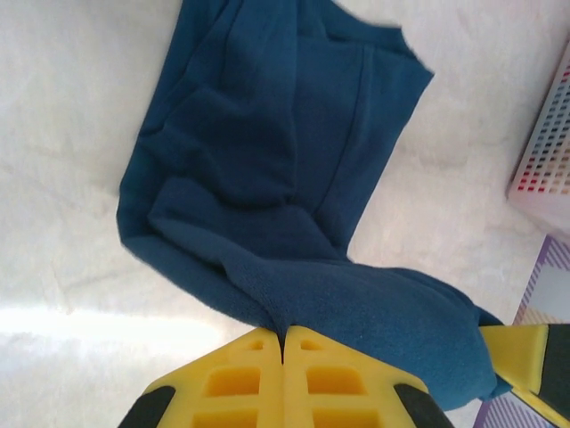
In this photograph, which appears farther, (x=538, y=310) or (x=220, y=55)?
(x=538, y=310)

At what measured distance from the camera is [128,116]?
8.59 inches

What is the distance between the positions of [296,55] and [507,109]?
33.8cm

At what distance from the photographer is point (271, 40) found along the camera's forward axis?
251mm

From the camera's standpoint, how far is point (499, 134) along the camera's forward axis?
1.482 ft

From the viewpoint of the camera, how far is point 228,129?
9.76 inches

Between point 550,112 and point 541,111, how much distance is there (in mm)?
14

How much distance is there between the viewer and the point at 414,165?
37.5cm

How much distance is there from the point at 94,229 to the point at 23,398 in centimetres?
11.6

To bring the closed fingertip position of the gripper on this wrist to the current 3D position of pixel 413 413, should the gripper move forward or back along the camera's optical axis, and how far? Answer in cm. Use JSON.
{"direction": "back", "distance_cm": 3.9}

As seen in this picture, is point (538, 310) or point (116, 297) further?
point (538, 310)

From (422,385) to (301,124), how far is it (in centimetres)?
24.5

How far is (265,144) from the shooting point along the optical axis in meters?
0.266

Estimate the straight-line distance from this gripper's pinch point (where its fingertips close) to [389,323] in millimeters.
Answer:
57

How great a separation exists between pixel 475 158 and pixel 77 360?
463 mm

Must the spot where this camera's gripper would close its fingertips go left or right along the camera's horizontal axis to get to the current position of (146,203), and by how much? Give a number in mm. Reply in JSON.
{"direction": "left", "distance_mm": 89}

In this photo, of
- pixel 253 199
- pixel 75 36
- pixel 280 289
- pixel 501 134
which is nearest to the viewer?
pixel 280 289

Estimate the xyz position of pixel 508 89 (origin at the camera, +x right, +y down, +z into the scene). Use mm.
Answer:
(293, -161, 442)

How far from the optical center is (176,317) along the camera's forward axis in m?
0.264

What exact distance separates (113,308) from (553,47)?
0.621m

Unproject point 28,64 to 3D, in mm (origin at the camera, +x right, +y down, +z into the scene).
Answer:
(-136, -81, 187)

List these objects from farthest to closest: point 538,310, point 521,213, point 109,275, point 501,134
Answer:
point 538,310
point 521,213
point 501,134
point 109,275

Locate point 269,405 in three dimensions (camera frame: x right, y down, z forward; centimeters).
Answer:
(-0.2, 3.1, 5.7)

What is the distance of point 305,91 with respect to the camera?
28.0 cm

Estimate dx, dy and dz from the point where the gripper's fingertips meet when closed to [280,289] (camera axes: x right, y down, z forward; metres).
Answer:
(0.000, -0.010, 0.026)

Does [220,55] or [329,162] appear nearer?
[220,55]

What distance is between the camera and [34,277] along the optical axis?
20.9 cm
